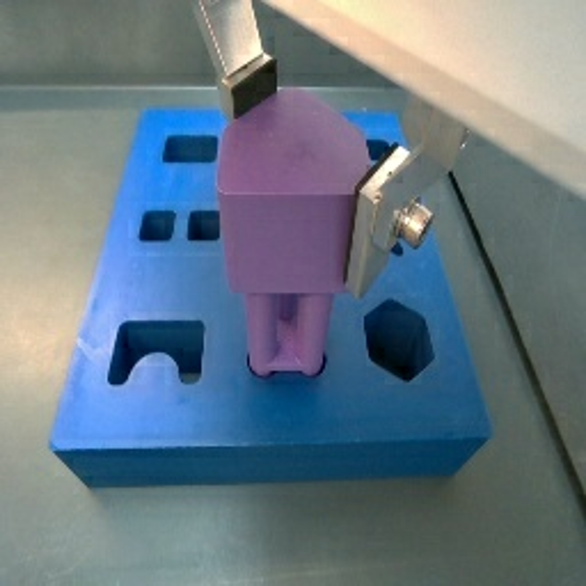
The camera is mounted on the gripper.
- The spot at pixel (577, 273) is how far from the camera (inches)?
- Around 9.5 in
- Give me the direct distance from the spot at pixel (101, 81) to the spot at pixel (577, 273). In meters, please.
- Around 0.487 m
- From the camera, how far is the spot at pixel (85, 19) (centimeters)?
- Around 39.1 cm
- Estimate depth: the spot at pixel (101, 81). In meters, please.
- Around 0.419 m
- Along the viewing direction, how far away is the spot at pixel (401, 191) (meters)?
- Around 0.107 m
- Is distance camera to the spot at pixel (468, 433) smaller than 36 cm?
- Yes
